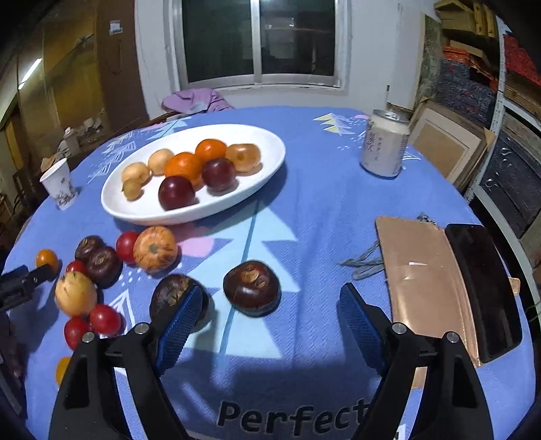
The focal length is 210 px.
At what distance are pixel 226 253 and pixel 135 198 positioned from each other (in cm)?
15.8

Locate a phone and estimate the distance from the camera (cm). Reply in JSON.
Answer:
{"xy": [436, 281], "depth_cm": 14.0}

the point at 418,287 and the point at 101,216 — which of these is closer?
the point at 418,287

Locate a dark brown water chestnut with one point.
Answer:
[251,287]

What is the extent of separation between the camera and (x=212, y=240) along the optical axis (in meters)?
0.19

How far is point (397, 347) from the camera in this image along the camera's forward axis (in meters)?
0.06

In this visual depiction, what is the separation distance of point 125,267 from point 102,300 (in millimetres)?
42

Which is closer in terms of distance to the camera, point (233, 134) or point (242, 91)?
point (233, 134)

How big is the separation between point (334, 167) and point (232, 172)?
0.500ft

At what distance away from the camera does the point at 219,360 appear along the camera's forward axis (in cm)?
11.6

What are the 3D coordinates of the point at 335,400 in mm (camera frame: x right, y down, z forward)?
(39, 103, 92)

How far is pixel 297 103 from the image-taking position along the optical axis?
115.6 centimetres

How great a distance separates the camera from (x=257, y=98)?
3.765 feet

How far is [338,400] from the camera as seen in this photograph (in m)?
0.09

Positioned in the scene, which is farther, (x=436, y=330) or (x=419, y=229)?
(x=419, y=229)

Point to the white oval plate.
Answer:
(142, 213)

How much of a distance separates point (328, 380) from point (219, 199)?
0.16 m

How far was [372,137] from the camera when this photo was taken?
9.37 inches

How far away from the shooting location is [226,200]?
0.588 ft

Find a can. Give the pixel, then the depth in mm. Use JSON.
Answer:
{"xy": [385, 148], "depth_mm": 233}

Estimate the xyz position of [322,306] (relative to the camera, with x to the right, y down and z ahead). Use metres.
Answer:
(0.036, 0.054, 0.139)
